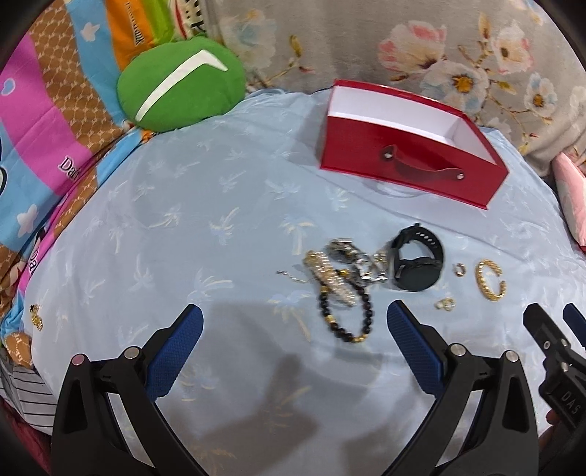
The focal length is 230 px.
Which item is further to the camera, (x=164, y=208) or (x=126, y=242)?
(x=164, y=208)

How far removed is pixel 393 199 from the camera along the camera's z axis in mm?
303

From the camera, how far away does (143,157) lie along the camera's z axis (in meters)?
0.385

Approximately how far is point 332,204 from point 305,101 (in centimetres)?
37.2

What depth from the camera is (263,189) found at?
0.309 metres

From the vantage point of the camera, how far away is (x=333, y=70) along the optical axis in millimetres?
490

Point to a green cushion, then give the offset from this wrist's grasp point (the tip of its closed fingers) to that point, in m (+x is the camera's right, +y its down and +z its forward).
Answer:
(180, 88), offset (-0.280, -0.404, 0.286)

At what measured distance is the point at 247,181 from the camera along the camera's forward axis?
0.320 metres

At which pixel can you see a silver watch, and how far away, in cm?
(346, 253), 23.2 cm

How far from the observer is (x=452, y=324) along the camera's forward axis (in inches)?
7.26

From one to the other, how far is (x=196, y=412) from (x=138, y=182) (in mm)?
367

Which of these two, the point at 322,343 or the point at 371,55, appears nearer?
the point at 322,343

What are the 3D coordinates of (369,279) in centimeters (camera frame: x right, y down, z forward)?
(7.9, 4.4, 22.0)

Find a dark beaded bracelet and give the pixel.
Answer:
[348, 319]

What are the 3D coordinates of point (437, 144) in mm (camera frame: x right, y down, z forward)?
(206, -133, 253)

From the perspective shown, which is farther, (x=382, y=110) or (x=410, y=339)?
(x=382, y=110)

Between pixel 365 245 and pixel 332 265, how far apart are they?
1.94 inches

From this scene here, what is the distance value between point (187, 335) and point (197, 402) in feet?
0.379

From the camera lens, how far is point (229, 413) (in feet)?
0.457

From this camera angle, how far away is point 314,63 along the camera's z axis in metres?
0.480
